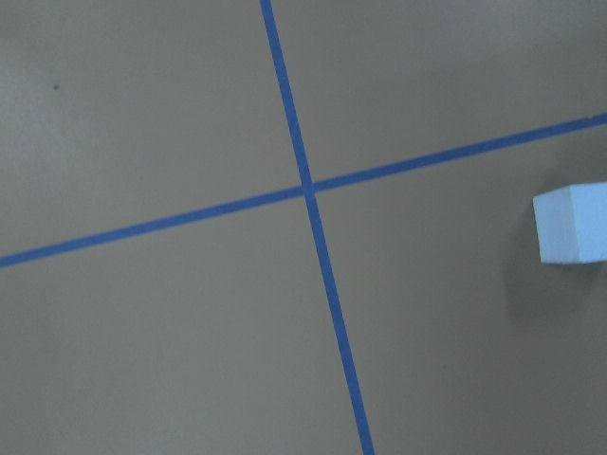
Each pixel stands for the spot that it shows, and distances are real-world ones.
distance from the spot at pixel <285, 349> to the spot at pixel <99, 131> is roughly 26.8 cm
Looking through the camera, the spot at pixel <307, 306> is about 41.6 cm away.
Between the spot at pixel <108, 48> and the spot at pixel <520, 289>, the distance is 44.5 cm.
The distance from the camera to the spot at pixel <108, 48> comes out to 44.1 cm.
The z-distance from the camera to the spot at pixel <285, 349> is 41.3 cm.
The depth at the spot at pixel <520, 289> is 41.4 cm.
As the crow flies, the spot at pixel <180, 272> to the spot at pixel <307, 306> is 12.0 cm.
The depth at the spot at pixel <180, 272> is 42.1 cm.
